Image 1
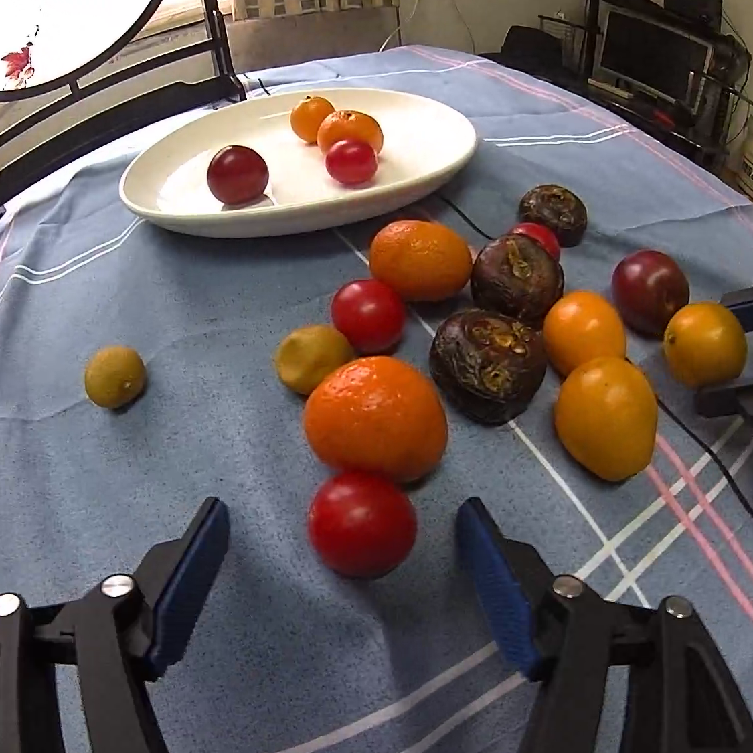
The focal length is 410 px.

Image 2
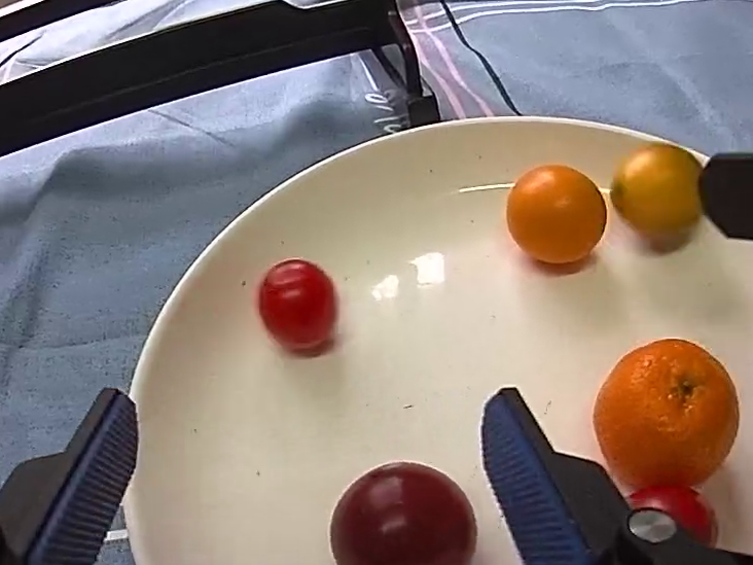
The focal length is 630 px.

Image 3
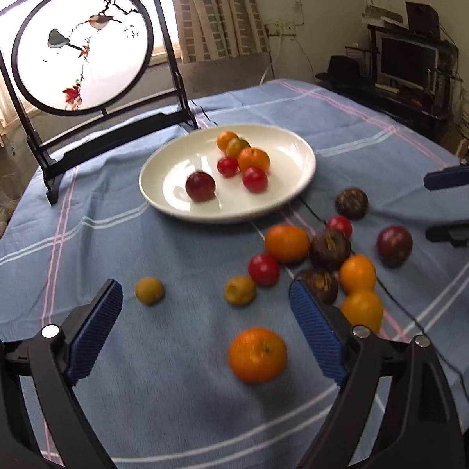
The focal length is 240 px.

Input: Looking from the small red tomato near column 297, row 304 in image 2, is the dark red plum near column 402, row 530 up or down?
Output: down
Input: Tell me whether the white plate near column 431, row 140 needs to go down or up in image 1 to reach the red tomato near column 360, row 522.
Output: down
